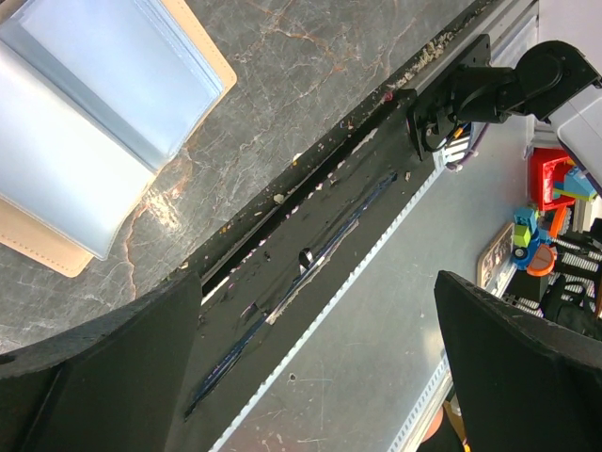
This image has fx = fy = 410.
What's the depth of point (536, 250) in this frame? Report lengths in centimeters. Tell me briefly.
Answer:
Point (536, 250) lies at roughly 84.1 centimeters from the camera.
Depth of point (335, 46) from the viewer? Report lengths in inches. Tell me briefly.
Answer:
Point (335, 46) lies at roughly 13.2 inches from the camera.
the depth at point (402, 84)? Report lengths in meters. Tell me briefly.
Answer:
The distance from the camera to point (402, 84) is 0.418 meters.
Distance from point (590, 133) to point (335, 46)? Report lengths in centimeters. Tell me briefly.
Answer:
The distance separating point (335, 46) and point (590, 133) is roughly 25.9 centimeters.
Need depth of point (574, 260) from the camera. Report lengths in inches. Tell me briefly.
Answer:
The camera is separated from point (574, 260) by 130.2 inches.
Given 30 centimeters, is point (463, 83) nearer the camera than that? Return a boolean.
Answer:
False
